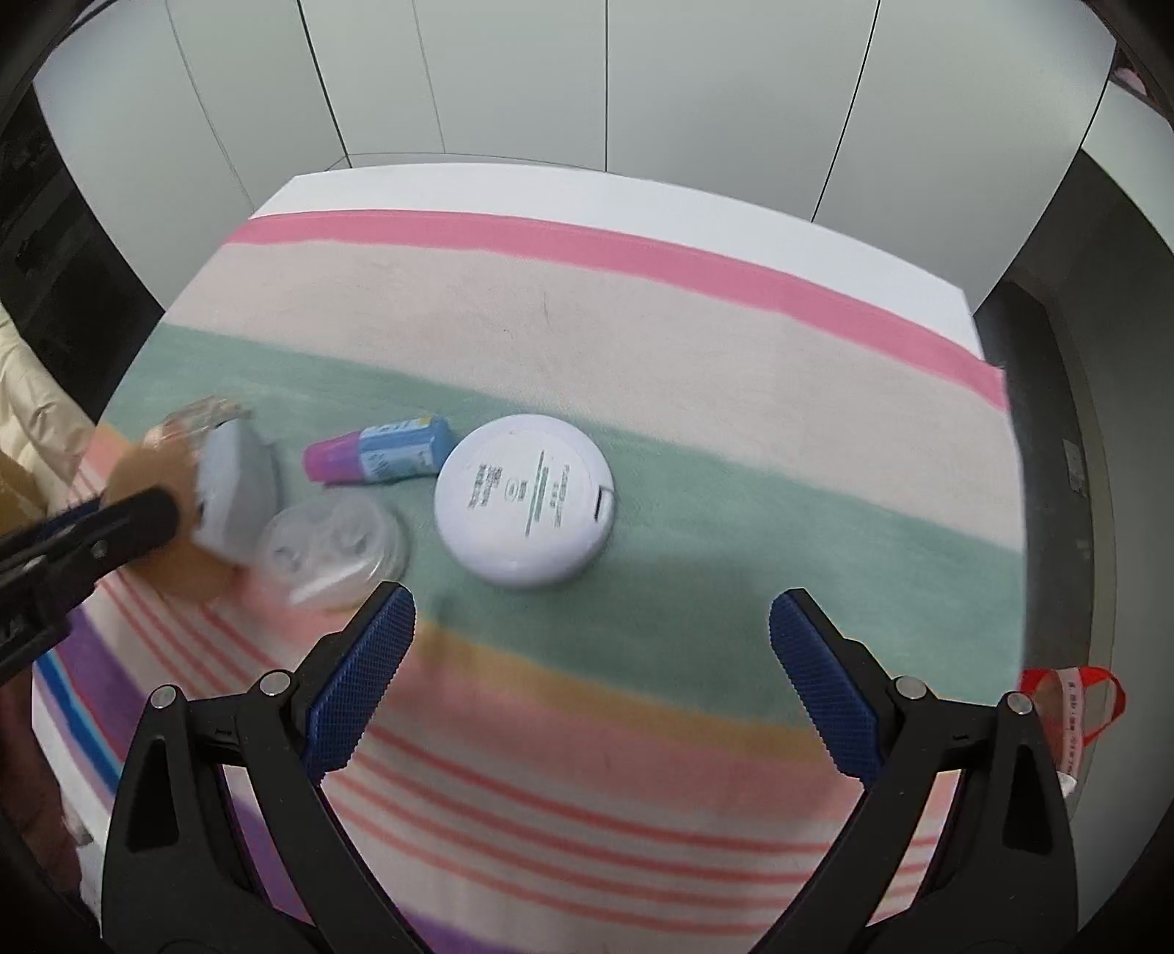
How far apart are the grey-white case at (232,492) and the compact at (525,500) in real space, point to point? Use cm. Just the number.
10.5
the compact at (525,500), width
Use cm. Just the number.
5.7
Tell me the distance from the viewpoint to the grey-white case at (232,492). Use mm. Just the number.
120
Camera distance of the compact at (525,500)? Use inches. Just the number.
5.2
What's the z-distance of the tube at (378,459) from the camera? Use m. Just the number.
0.140
